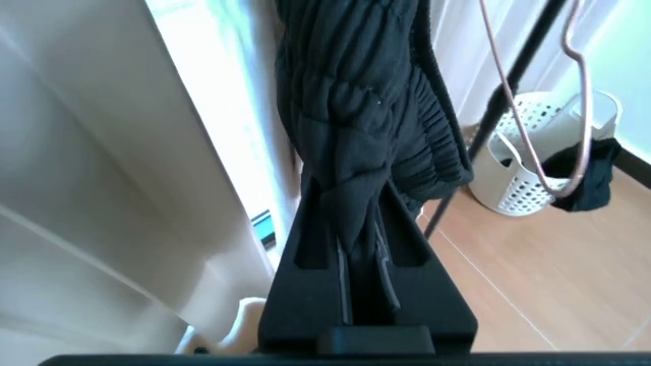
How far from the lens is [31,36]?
0.33 metres

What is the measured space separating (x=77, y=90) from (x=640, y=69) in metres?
1.70

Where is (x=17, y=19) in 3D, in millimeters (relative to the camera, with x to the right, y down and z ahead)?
(-293, -160, 317)

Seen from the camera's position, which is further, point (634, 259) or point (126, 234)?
point (634, 259)

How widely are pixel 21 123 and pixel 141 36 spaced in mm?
169

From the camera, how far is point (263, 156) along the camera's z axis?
623mm

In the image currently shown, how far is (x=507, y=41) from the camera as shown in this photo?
2.931 ft

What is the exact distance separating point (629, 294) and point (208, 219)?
140.1cm

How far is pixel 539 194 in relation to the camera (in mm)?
1137

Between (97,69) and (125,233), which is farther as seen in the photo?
(125,233)

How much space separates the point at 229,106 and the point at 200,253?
42.3 cm

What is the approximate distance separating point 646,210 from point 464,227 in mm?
726

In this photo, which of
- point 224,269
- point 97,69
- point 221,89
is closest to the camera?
point 97,69

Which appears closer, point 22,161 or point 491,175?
point 22,161

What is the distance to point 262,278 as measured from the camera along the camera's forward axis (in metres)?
1.07

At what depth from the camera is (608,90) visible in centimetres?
132.1

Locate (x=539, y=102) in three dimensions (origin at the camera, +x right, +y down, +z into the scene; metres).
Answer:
(0.845, -0.324, 1.278)

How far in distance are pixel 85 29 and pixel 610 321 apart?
154.5 cm

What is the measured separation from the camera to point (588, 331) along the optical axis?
107.5 centimetres

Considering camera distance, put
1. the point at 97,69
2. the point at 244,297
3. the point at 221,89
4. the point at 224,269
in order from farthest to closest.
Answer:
1. the point at 244,297
2. the point at 224,269
3. the point at 221,89
4. the point at 97,69

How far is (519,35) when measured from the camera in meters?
0.88

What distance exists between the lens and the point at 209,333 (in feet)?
3.45

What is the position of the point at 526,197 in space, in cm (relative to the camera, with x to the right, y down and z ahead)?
(72.2, 4.4, 116.7)
